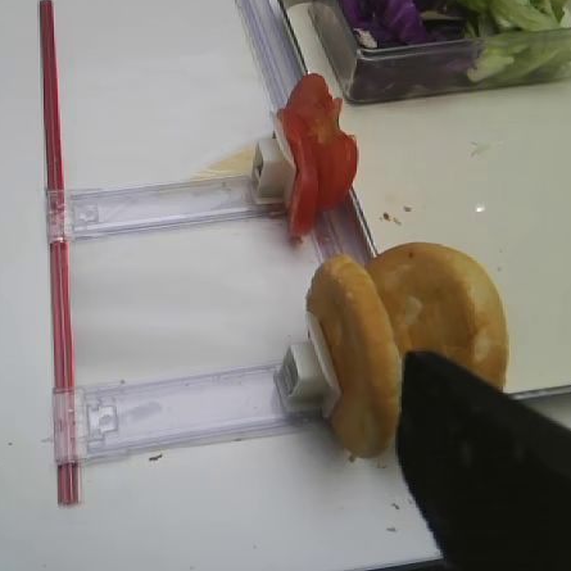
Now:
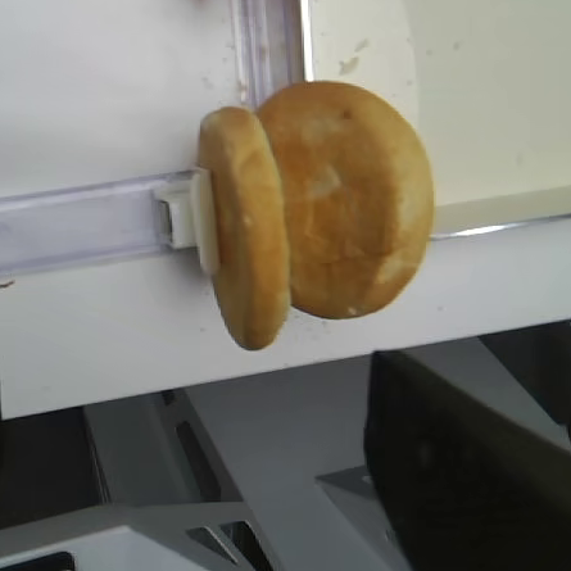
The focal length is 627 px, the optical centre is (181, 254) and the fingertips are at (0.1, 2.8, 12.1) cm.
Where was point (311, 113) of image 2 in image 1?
[387, 269]
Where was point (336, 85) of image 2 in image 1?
[399, 247]
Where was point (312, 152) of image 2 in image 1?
[395, 293]
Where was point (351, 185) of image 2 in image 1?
[429, 300]
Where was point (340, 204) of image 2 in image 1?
[427, 319]
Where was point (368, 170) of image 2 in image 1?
[438, 281]
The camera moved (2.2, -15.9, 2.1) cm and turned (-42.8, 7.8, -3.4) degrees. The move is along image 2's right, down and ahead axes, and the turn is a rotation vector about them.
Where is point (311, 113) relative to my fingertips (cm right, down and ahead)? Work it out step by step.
Match in image 1: (387, 269)
Lens distortion: small
Without the rotation = (387, 269) rotated by (42.8, -7.8, 3.4) degrees = (356, -272)
Disparity in y = -272 − 113 = -385 px
Pixels from centre = -272 − 254 = -526 px
Depth = (focal length × move down − pixels from centre × move ahead) ÷ disparity = (627 × (-15.9) − (-526) × 2.1) ÷ (-385) = (-9969.3 − (-1104.6)) ÷ (-385) = -8864.7 ÷ (-385) = 23.0 cm
Right of the camera = (x − centre x) × depth ÷ focal length = (311 − 181) × 23.0 ÷ 627 = 4.8 cm
Down from the camera = (y − centre y) × depth ÷ focal length = (113 − 254) × 23.0 ÷ 627 = -5.2 cm
Offset = (right, down, depth) − fingertips = (4.8, -5.2, 23.0) − (0.1, 2.8, 12.1) = (4.7, -8.0, 10.9) cm
If I closed now, would that point be between the fingertips? no
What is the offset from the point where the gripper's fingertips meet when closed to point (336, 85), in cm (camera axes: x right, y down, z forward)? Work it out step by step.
Match in image 1: (399, 247)
Lens distortion: small
Without the rotation = (399, 247) rotated by (42.8, -7.8, 3.4) degrees = (379, -307)
Disparity in y = -307 − 85 = -392 px
Pixels from centre = -307 − 254 = -561 px
Depth = (focal length × move down − pixels from centre × move ahead) ÷ disparity = (627 × (-15.9) − (-561) × 2.1) ÷ (-392) = (-9969.3 − (-1178.1)) ÷ (-392) = -8791.2 ÷ (-392) = 22.4 cm
Right of the camera = (x − centre x) × depth ÷ focal length = (336 − 181) × 22.4 ÷ 627 = 5.5 cm
Down from the camera = (y − centre y) × depth ÷ focal length = (85 − 254) × 22.4 ÷ 627 = -6.0 cm
Offset = (right, down, depth) − fingertips = (5.5, -6.0, 22.4) − (0.1, 2.8, 12.1) = (5.4, -8.8, 10.3) cm
If I closed now, would that point be between the fingertips? no
